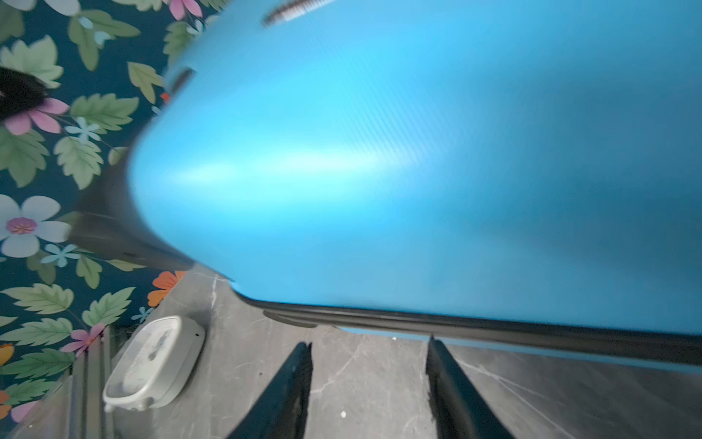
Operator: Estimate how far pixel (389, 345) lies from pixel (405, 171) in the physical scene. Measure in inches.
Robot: 8.4 inches.
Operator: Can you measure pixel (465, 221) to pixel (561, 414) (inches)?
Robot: 7.5 inches.
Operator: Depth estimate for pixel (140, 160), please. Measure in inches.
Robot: 3.5 inches.
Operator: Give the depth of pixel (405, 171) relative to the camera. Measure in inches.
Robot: 2.5 inches.
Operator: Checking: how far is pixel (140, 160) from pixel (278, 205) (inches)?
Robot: 2.3 inches.
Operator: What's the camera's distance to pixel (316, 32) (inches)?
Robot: 3.2 inches.
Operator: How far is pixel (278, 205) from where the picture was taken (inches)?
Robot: 3.0 inches.
